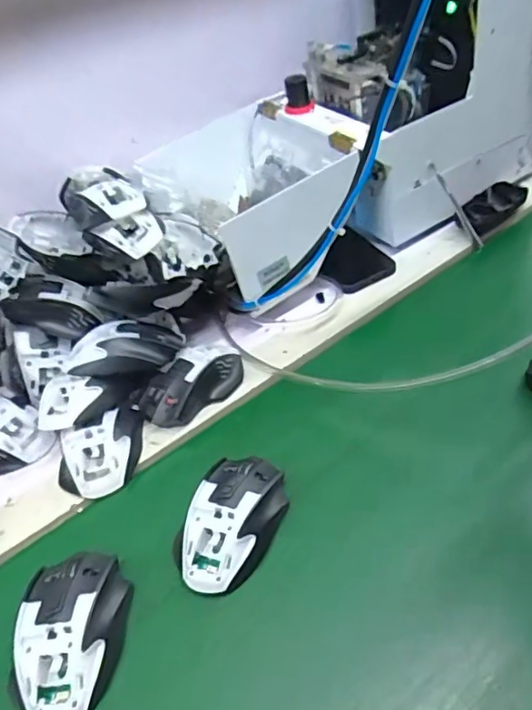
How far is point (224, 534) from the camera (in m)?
0.441
